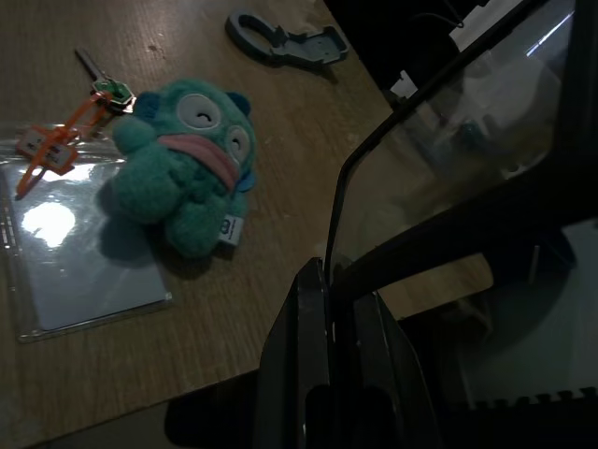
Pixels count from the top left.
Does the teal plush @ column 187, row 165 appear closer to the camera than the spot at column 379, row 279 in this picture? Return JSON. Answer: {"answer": false}
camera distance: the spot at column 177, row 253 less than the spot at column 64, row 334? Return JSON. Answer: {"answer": false}
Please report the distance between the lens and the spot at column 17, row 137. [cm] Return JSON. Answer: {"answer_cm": 18.9}
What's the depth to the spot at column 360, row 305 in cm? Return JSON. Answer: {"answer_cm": 8.0}
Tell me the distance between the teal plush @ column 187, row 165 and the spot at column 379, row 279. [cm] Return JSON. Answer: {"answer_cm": 14.2}
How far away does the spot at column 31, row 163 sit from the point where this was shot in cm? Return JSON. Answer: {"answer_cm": 18.4}
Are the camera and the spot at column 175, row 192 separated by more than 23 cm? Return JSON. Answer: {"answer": false}
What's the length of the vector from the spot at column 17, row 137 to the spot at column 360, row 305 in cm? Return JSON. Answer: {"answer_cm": 20.2}
